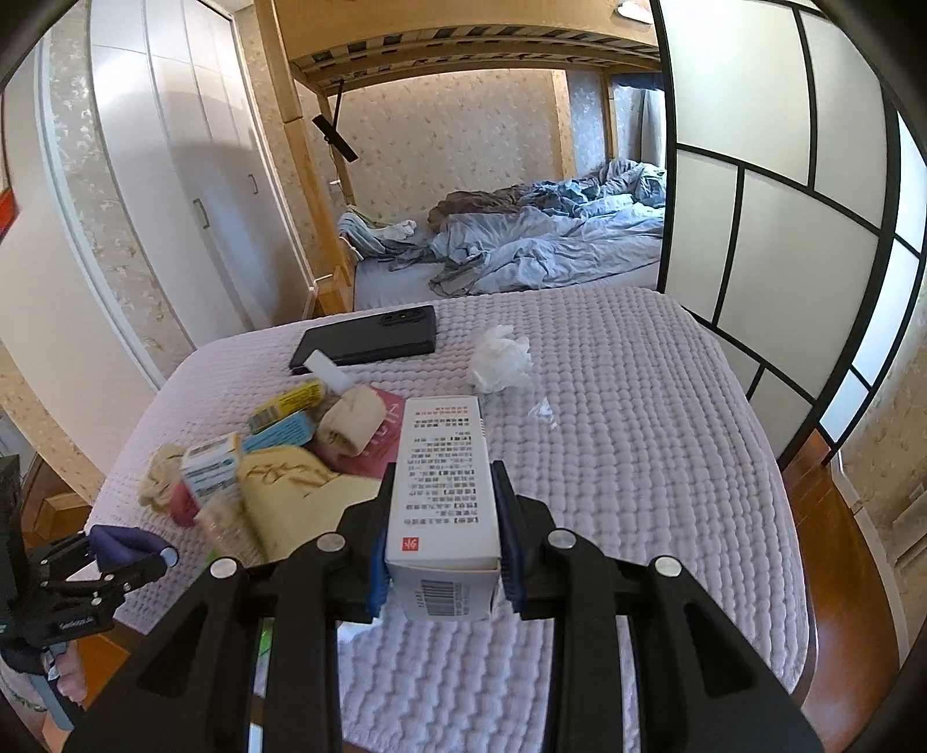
In the horizontal range covered by the beige roll at (351,426) and the crumpled white wrapper at (500,359), is the beige roll at (351,426) at the right or left end?
Answer: left
To get the beige roll at (351,426) sharp after focusing on the black phone at (368,342), would the focus have to move closer in?
Answer: yes
